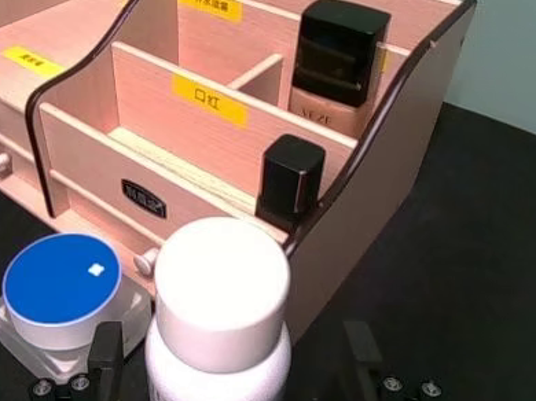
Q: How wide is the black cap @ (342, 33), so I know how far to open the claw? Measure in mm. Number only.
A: 37
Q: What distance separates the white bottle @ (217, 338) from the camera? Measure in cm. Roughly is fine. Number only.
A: 13
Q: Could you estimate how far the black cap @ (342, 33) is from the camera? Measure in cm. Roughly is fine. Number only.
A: 25
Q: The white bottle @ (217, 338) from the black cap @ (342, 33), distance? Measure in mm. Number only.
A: 165
